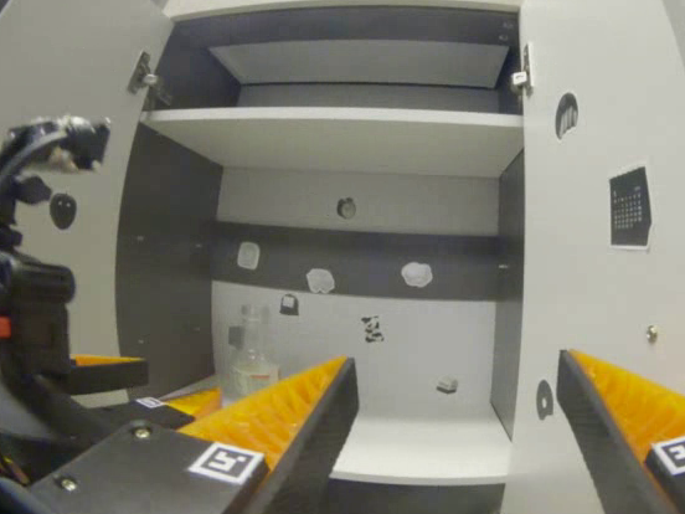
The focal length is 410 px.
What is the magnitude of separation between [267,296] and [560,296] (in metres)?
0.530

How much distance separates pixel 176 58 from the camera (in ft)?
1.540

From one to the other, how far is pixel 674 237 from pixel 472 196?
0.521m

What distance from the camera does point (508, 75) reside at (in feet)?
1.558

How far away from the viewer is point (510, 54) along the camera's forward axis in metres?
0.457

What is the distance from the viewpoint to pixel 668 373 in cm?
11.4

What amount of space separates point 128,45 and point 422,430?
710mm

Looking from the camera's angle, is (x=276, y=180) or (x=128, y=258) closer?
(x=128, y=258)

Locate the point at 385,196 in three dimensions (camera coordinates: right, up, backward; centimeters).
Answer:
(7.0, 11.2, -64.7)

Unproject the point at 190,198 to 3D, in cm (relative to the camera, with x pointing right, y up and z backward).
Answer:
(-25.0, 9.6, -60.8)

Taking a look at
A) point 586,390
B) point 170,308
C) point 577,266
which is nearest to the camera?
point 586,390

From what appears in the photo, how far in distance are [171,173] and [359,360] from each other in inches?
17.78

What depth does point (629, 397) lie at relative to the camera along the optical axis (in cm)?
9.5

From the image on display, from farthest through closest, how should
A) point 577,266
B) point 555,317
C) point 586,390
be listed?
point 555,317 → point 577,266 → point 586,390

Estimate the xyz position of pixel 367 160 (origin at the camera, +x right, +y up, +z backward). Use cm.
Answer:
(3.4, 15.7, -56.1)

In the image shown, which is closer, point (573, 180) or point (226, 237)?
point (573, 180)

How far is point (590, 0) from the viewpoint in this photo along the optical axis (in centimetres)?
16.4

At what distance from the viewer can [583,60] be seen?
18.9cm

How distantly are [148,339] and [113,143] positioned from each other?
0.979ft

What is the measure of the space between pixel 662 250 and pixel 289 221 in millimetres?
601

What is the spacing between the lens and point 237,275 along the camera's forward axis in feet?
2.298

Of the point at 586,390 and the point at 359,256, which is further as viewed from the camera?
the point at 359,256

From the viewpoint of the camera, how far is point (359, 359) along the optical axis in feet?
2.204
